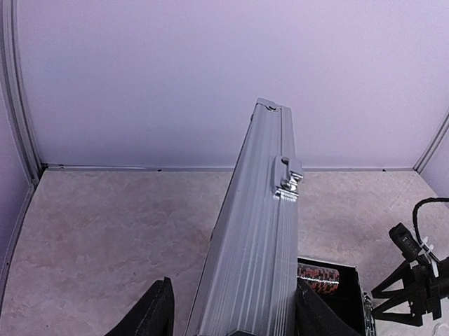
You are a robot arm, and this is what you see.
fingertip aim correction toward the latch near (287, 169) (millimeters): right 31, then up 32
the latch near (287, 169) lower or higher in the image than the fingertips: higher
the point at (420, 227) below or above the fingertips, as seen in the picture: above
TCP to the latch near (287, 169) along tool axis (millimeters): 49
